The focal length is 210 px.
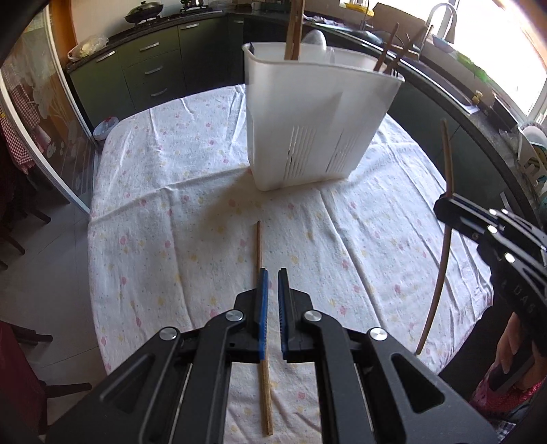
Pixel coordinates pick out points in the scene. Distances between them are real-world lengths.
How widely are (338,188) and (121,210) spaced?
285 mm

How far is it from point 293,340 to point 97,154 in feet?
6.12

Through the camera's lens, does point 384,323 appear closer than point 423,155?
Yes

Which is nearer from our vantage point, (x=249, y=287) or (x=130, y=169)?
(x=249, y=287)

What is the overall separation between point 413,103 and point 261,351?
0.77 metres

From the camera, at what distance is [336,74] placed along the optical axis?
123 mm

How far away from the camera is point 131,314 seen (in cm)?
17.0

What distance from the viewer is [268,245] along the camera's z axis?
21.9 centimetres

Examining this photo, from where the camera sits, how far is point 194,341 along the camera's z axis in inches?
2.68

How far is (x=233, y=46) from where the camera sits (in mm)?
1194

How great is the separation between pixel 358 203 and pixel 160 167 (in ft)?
0.89

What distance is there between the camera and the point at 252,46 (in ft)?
0.44

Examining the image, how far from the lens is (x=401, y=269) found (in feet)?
0.71

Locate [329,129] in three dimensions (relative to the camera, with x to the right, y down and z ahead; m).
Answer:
(0.054, -0.089, 0.180)

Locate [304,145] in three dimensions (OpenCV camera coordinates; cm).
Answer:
(3.1, -7.6, 19.4)

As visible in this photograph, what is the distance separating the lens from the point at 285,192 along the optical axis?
0.823 feet

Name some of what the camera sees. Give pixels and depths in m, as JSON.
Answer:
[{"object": "white slotted utensil holder", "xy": [308, 126], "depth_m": 0.171}]

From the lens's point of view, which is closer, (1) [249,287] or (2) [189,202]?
(1) [249,287]
